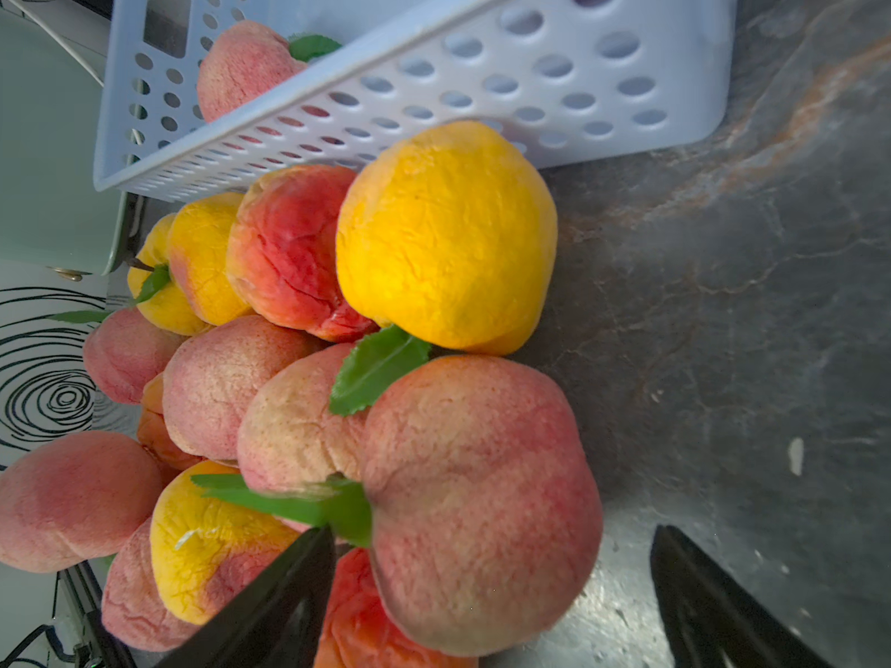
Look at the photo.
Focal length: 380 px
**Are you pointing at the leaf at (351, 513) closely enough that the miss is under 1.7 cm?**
No.

